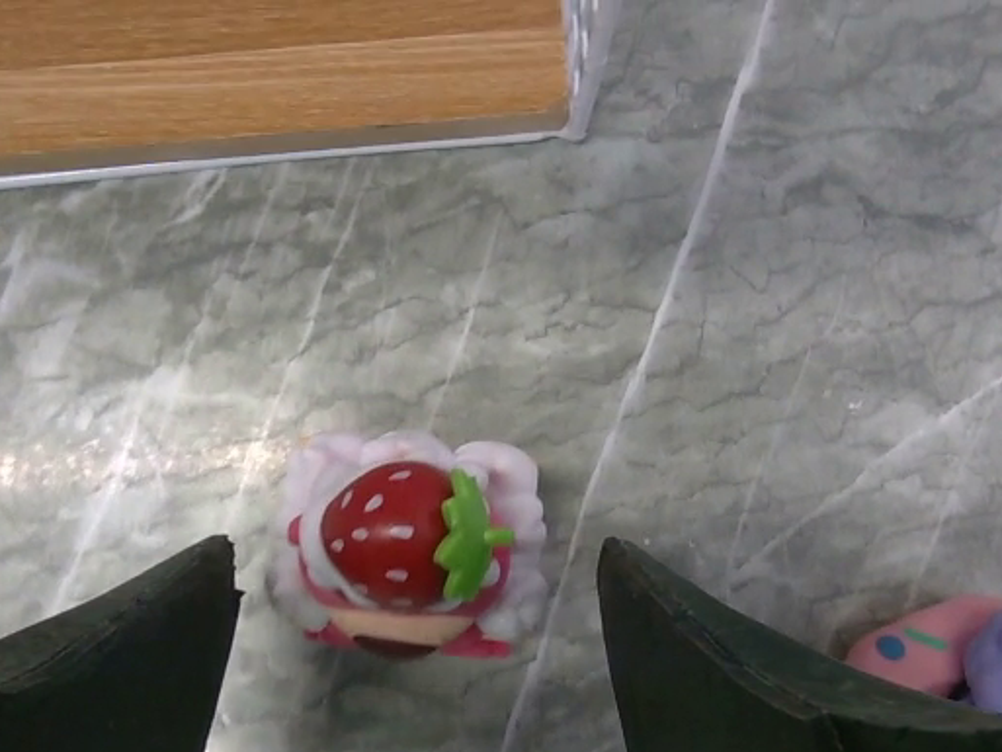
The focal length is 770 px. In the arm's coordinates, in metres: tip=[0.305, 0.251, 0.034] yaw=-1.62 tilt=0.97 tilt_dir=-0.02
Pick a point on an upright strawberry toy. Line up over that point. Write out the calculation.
Upright strawberry toy: at (405, 543)
Where the gripper would land: (415, 559)
Error right in the image ≈ 0.003 m
Error up in the image ≈ 0.004 m
Image right, in the arm's axes = (cos(yaw), sin(yaw)) = (cos(-1.62), sin(-1.62)) = (-0.049, -0.999)
Image up, in the arm's axes = (-sin(yaw), cos(yaw)) = (0.999, -0.049)
Move = error right × image right + error up × image up = 0.003 × (-0.049, -0.999) + 0.004 × (0.999, -0.049) = (0.004, -0.003) m
Target = tip + move = (0.305, 0.251) + (0.004, -0.003) = (0.309, 0.248) m
Length of the move = √(0.004² + (-0.003)²) = 0.005 m
Lined up already (within 0.02 m)? 0.005 < 0.02, so yes
